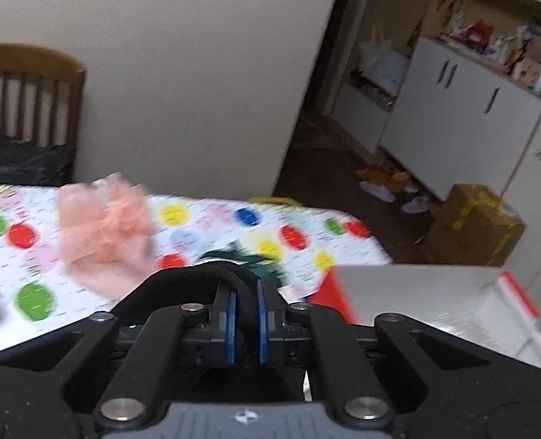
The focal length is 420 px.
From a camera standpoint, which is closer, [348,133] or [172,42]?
[172,42]

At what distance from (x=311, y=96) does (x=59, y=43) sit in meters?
2.503

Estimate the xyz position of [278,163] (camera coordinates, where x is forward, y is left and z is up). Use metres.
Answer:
(1.522, -0.031, 0.205)

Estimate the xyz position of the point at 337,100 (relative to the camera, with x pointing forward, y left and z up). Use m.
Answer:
(3.120, -0.530, 0.914)

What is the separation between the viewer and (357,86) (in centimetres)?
294.4

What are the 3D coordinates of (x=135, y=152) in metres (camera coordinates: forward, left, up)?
(1.265, 0.427, 0.210)

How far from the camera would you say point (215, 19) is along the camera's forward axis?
109.5cm

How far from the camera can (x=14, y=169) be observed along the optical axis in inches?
35.28

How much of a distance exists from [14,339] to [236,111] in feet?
3.595

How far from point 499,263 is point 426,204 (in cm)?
72.5

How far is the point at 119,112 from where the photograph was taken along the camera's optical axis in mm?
1161

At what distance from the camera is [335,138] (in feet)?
9.957

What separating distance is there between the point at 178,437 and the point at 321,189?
2.340 meters

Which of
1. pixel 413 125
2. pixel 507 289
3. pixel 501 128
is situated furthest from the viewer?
pixel 413 125

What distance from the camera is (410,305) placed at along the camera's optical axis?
19.08 inches

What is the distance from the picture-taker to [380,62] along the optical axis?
2.804 meters

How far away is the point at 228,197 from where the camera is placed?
1527 mm

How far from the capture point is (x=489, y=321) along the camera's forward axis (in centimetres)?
51.4

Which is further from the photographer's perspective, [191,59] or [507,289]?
[191,59]

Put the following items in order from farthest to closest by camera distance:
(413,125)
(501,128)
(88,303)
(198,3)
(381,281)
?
(413,125) → (501,128) → (198,3) → (381,281) → (88,303)

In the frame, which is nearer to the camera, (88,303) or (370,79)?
(88,303)

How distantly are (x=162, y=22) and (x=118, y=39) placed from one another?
132 millimetres

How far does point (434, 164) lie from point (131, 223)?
2221 mm
